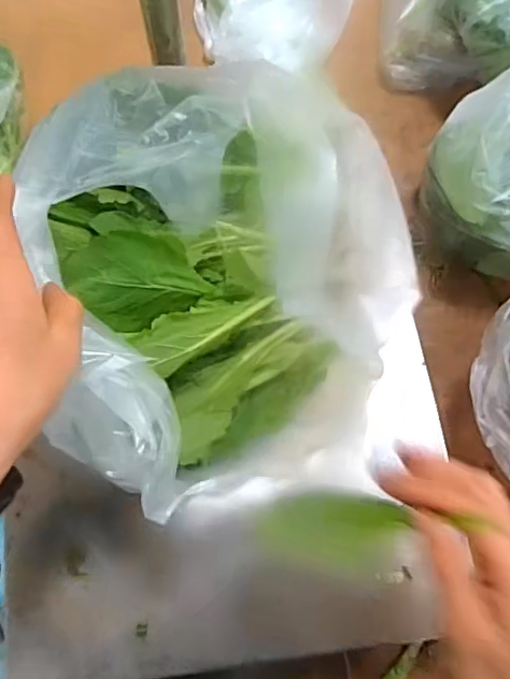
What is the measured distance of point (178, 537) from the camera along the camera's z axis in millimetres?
510

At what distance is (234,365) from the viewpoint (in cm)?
49.6

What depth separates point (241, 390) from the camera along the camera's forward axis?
498mm

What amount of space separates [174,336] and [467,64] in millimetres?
565

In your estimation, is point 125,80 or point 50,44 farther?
point 50,44

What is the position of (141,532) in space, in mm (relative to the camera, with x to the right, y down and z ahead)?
(-94, 158, 514)

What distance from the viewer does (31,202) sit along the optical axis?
39.1cm

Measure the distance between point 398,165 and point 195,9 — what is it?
13.29 inches

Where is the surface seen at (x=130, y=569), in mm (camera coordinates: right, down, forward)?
(-102, 187, 508)

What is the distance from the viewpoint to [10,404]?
1.040ft

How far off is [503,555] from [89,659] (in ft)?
1.085

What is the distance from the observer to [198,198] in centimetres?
45.5

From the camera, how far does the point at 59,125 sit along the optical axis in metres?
0.454

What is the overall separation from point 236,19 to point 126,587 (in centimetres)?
62.8

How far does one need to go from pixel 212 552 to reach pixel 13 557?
0.163m

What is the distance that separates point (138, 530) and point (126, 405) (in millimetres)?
191

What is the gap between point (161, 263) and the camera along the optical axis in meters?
0.472

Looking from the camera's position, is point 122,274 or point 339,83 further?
point 339,83

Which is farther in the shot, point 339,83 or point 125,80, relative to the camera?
point 339,83

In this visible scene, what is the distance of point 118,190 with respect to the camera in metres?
0.484

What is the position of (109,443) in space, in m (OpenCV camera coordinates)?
(-0.092, 0.065, 0.390)
